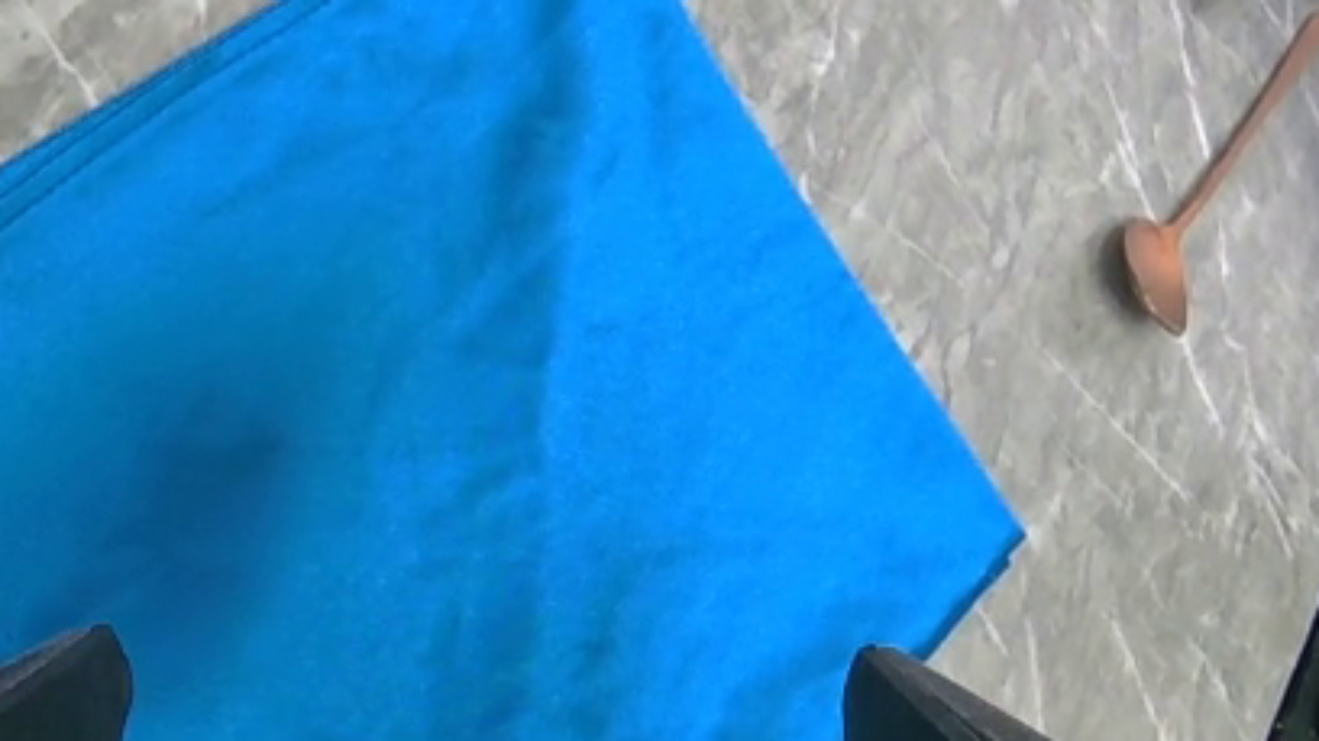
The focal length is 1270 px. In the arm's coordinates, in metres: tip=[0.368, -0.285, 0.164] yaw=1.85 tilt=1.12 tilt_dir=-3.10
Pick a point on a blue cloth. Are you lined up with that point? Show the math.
Blue cloth: at (415, 367)
Where the gripper would land if lowered straight down: (210, 702)
Error right in the picture ≈ 0.044 m
Error up in the picture ≈ 0.082 m
Picture right, in the arm's axes = (cos(yaw), sin(yaw)) = (cos(1.85), sin(1.85)) = (-0.276, 0.961)
Picture up, in the arm's axes = (-sin(yaw), cos(yaw)) = (-0.961, -0.276)
Move = error right × picture right + error up × picture up = 0.044 × (-0.276, 0.961) + 0.082 × (-0.961, -0.276) = (-0.091, 0.020) m
New position = tip + move = (0.368, -0.285) + (-0.091, 0.020) = (0.277, -0.265) m
Distance to move = √((-0.091)² + 0.020²) = 0.093 m
Lined up (within 0.02 m)? 0.093 ≥ 0.02, so no
